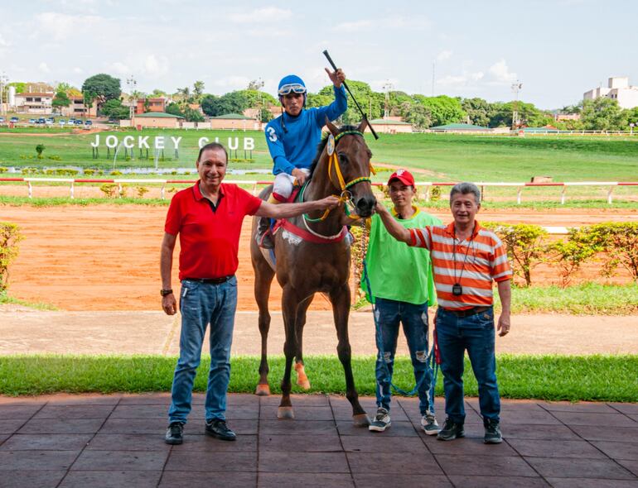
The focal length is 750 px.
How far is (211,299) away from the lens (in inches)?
186

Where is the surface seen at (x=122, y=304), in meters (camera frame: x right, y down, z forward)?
(-2.92, 0.90, 11.08)

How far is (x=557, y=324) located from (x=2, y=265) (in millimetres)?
7505

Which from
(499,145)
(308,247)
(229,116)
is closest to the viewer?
(308,247)

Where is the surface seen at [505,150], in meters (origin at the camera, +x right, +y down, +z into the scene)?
(14.31, -7.17, 57.34)

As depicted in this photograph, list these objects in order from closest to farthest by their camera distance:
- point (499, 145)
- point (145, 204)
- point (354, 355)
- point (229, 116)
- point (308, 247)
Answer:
point (308, 247) → point (354, 355) → point (145, 204) → point (499, 145) → point (229, 116)

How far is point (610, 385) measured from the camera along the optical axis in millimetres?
6078

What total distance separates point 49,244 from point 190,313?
1262 centimetres

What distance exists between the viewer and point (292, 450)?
4543mm

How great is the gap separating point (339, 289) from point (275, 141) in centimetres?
150

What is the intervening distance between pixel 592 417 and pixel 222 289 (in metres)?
2.82

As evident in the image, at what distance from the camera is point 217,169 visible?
4.67 metres

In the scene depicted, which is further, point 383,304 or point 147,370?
point 147,370

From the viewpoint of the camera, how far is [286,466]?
14.0ft

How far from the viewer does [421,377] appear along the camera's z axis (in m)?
5.07

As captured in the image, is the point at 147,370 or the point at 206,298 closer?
the point at 206,298

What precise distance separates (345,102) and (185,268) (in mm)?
1949

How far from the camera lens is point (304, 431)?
194 inches

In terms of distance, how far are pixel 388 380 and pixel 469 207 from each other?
131 centimetres

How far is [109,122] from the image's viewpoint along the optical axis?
69750mm

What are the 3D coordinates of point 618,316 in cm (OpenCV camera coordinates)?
(372, 90, 927)

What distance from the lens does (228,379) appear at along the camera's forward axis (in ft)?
16.1

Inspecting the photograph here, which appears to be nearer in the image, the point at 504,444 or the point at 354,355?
the point at 504,444
